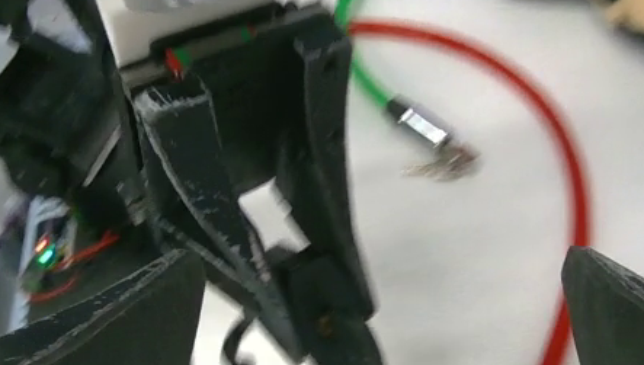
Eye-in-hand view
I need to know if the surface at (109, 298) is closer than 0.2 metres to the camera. Yep
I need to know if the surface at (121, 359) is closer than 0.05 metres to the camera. Nope
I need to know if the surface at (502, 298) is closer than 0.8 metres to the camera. Yep
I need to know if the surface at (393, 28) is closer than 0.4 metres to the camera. Nope
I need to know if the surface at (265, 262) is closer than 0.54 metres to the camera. Yep
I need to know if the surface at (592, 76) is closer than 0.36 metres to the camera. Nope
